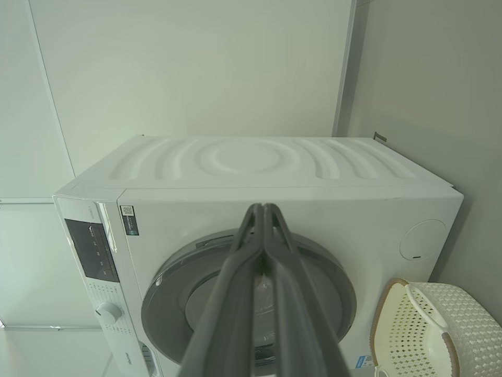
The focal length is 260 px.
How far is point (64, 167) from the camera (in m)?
1.126
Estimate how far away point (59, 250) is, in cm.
129.9
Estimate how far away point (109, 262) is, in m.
0.503
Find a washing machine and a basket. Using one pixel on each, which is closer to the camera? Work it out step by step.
Washing machine: at (153, 207), depth: about 45.3 cm
Basket: at (469, 351), depth: about 41.0 cm
Comparison: 41.0 < 45.3
Closer: basket
